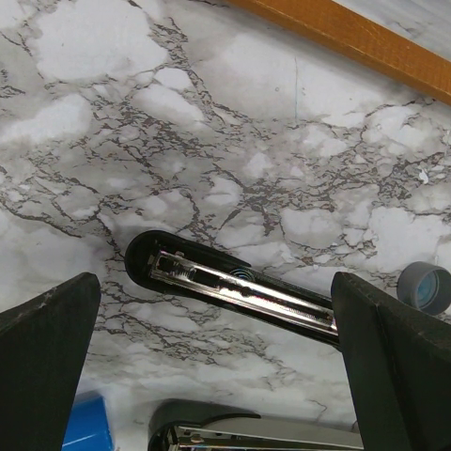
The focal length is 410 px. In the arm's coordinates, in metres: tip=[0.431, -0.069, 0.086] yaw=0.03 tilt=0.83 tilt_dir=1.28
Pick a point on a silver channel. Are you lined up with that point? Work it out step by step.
Silver channel: pixel (319, 321)
Where the gripper would land if lowered vertically: (190, 262)
Offset right in the picture ≈ 0.070 m
Offset up in the picture ≈ -0.037 m
Picture right, in the arm's axes = (cos(yaw), sin(yaw)) = (cos(0.03), sin(0.03)) = (1.000, 0.030)
Picture up, in the arm's axes = (-sin(yaw), cos(yaw)) = (-0.030, 1.000)
Move = offset right * picture right + offset up * picture up = 0.070 * (1.000, 0.030) + (-0.037) * (-0.030, 1.000) = (0.071, -0.035) m
Goal = tip + move = (0.431, -0.069) + (0.071, -0.035) = (0.502, -0.104) m
Length of the move = sqrt(0.071^2 + (-0.035)^2) = 0.079 m
Lined up (within 0.02 m)? 0.079 >= 0.02, so no
